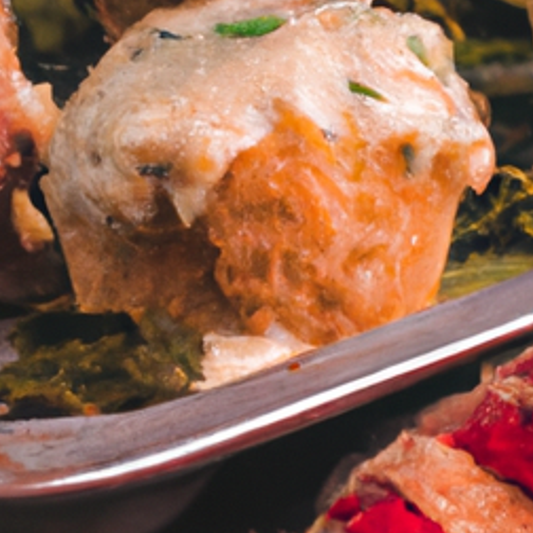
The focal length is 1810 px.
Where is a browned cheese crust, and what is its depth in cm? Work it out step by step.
Location: (267, 163)
Edge pixels: (47, 193), (487, 138)
Apparent span = sqrt((487 - 47)^2 + (193 - 138)^2) = 443 px
Physical span: about 5.4 cm
Distance from the camera = focal length * physical span / apparent span = 1810 * 5.4 / 443 = 22.1 cm
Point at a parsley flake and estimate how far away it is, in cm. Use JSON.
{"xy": [250, 26], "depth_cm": 23.1}
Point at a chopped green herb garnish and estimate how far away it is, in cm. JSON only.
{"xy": [94, 364], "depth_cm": 21.7}
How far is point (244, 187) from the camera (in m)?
0.217
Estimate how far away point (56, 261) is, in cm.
23.0
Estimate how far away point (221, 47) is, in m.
0.227
